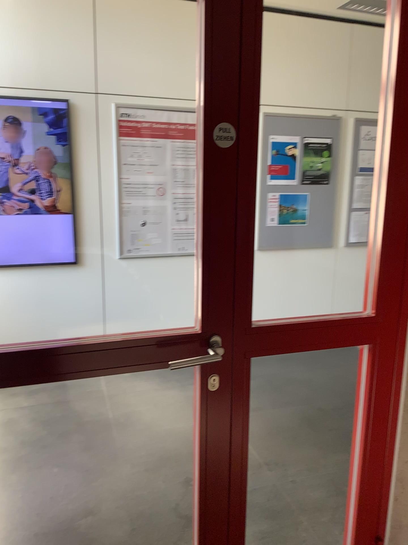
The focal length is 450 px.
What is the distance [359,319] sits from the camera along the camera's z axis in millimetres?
1365

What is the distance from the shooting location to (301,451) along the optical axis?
8.42ft

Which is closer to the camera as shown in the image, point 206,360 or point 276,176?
point 206,360

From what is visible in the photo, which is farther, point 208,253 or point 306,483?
point 306,483

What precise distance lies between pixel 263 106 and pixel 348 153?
0.98m

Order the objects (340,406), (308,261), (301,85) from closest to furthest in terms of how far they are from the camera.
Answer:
(340,406)
(301,85)
(308,261)

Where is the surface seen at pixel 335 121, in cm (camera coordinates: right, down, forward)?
(122, -139, 423)

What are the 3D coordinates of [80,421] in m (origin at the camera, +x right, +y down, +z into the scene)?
(-0.78, 0.95, 2.87)

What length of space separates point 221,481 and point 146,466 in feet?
4.02

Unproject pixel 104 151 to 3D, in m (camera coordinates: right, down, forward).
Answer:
(-0.80, -0.95, 3.60)

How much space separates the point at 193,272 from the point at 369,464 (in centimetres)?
91

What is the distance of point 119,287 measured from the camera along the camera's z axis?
3.85 m

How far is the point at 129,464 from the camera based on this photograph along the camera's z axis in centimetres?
244

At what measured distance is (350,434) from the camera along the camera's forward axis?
2.61 metres

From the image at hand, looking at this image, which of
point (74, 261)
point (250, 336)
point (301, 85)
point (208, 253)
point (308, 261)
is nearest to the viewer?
point (208, 253)

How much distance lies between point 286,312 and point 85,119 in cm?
250

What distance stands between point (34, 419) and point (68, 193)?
170 cm

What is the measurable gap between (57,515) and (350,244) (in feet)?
11.5

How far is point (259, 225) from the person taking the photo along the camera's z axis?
13.7 ft

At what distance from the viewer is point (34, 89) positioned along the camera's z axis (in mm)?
3375

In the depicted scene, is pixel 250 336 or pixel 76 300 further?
pixel 76 300

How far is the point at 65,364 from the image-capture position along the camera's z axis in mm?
1114

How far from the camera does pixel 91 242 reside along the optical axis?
3.72 metres
